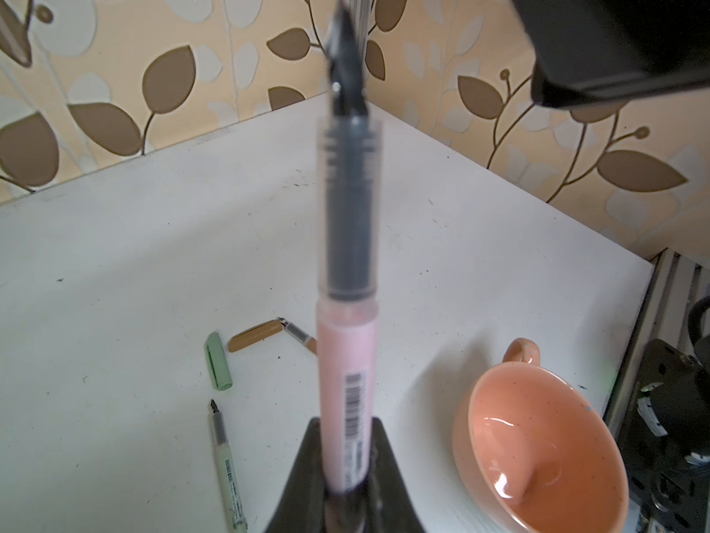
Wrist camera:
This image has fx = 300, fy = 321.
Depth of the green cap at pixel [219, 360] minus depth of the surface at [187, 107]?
-23.2 cm
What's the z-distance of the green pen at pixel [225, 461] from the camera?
25.4 cm
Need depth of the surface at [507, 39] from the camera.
53.2 cm
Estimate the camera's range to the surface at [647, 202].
50.4 cm
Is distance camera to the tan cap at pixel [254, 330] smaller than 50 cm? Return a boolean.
true
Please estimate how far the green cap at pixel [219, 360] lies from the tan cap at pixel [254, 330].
4.5 cm
